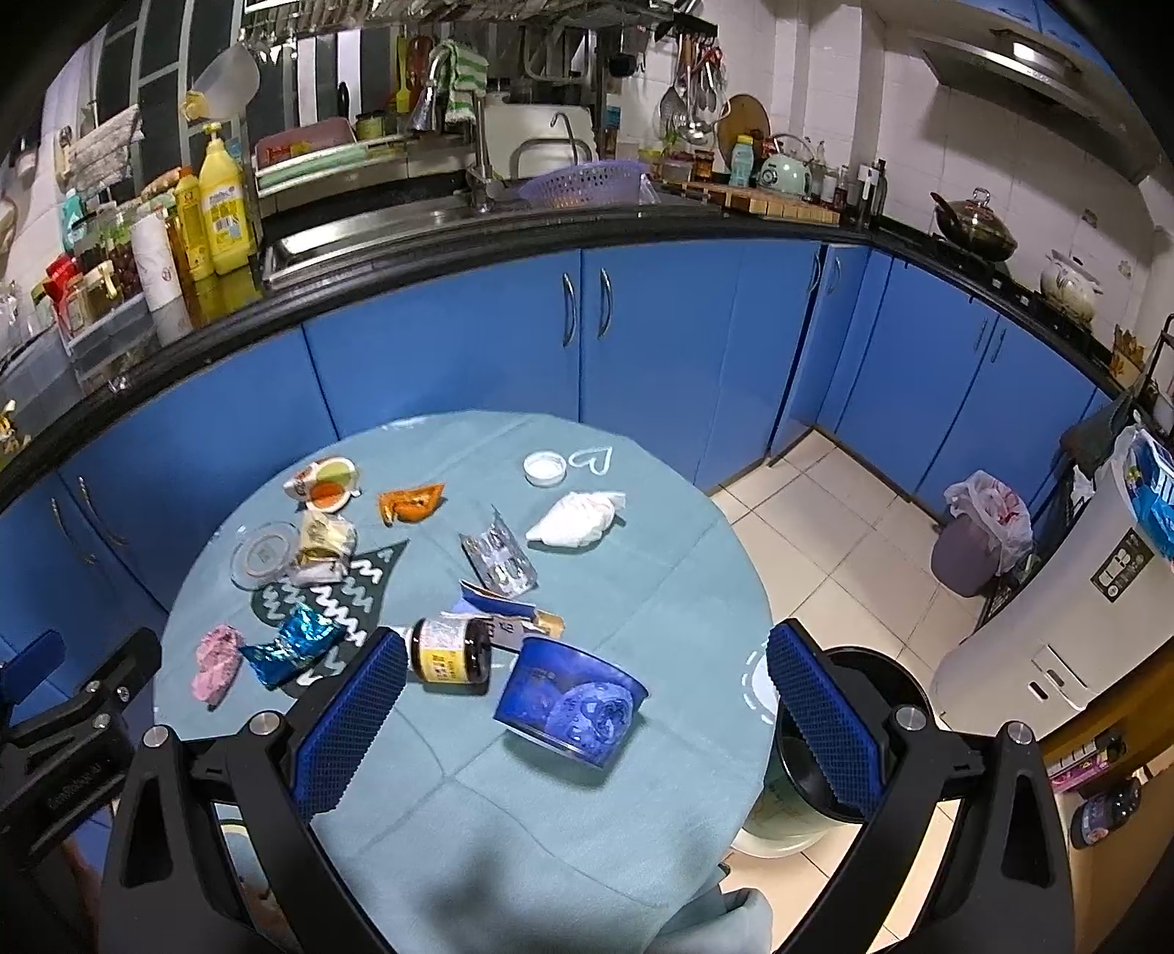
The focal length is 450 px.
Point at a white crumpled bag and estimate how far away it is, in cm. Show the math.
Position in the image: (577, 520)
Edges: (576, 492), (576, 548)
Span in pixels = 548 - 492 = 56 px
True span ≈ 4.8 cm
Distance = focal length * true span / span in pixels = 450 * 4.8 / 56 = 38.6 cm
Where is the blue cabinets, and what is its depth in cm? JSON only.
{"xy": [661, 346], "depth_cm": 75.7}
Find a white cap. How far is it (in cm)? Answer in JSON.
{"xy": [545, 469], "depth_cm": 43.1}
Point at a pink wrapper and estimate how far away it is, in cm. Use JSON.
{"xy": [215, 661], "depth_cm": 25.0}
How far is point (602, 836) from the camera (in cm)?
21.2
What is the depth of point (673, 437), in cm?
95.5
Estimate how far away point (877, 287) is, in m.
1.06
